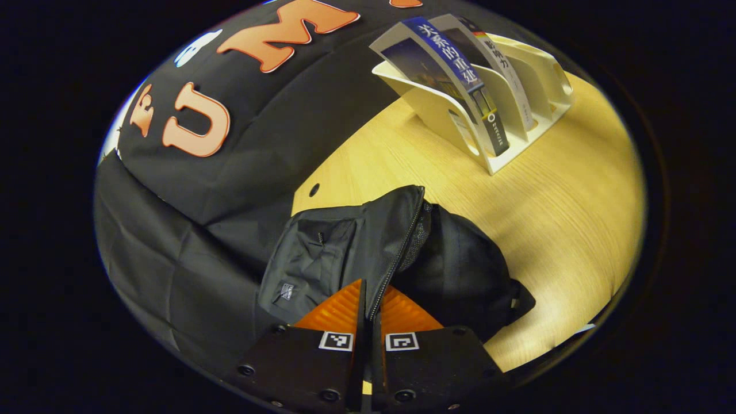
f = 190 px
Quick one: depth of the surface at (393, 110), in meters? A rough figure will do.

0.49 meters.

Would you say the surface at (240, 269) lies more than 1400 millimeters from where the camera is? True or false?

False.

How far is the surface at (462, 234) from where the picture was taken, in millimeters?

183 millimeters.

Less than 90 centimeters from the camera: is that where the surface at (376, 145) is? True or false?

True.

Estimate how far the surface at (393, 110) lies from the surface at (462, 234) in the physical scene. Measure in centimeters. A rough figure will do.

50 centimeters.

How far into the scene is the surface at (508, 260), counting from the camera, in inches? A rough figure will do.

6 inches.

